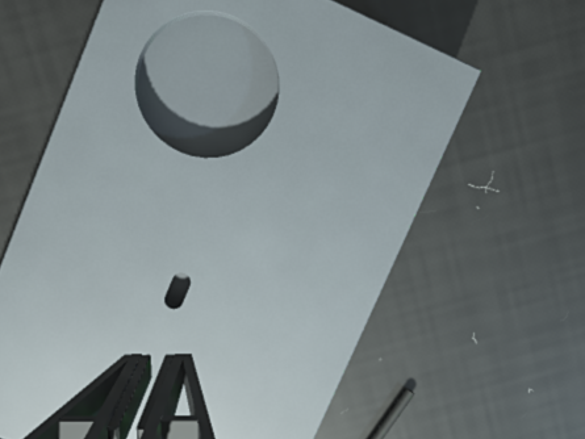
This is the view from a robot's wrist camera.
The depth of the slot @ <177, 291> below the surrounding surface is 1.0 centimetres.
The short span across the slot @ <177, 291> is 0.7 centimetres.
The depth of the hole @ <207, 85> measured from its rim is 1.0 centimetres.
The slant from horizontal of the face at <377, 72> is 0 degrees.
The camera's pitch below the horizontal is 83 degrees.
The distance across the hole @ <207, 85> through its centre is 5.3 centimetres.
